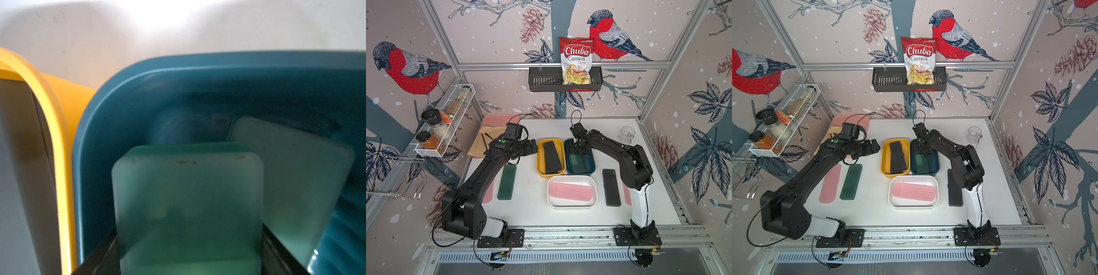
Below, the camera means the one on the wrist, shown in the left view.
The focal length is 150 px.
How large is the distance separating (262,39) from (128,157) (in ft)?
0.39

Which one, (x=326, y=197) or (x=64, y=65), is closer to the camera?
(x=326, y=197)

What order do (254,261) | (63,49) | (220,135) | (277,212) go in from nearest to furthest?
(254,261) → (277,212) → (220,135) → (63,49)

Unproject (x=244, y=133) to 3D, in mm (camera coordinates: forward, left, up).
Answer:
(96, -39, 2)

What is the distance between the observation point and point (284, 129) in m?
0.09

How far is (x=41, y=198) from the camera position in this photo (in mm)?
104

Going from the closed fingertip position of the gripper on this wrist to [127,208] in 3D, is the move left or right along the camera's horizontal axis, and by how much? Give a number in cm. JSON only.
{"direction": "left", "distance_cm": 3.0}

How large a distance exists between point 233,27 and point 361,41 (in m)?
0.08

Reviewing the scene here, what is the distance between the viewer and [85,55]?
14.2 cm

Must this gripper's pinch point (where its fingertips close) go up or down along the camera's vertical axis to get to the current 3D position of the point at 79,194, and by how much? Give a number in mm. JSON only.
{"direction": "up", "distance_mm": 25}

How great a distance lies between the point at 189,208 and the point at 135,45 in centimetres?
12.6

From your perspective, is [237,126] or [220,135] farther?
[220,135]

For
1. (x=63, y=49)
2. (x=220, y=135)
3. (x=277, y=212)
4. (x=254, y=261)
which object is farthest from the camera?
(x=63, y=49)

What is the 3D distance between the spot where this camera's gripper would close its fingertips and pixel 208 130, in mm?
62

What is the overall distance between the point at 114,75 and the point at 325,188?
124 mm

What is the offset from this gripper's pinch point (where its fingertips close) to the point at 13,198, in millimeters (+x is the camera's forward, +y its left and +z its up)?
(2, 106, 16)

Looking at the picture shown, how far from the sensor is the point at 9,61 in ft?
0.25

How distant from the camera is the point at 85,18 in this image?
138mm

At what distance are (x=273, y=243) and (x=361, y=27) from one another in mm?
138

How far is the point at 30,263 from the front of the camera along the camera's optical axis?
0.328ft

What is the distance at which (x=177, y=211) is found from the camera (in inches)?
2.67

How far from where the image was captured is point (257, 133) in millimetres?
93

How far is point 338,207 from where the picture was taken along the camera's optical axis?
100 mm

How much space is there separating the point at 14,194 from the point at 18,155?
2.2 cm

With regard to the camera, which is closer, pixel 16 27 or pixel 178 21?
pixel 178 21

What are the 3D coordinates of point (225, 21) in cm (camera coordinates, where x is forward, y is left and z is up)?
(11.3, -3.2, 8.1)

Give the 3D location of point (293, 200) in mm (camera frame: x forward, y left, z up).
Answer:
(90, -67, -36)
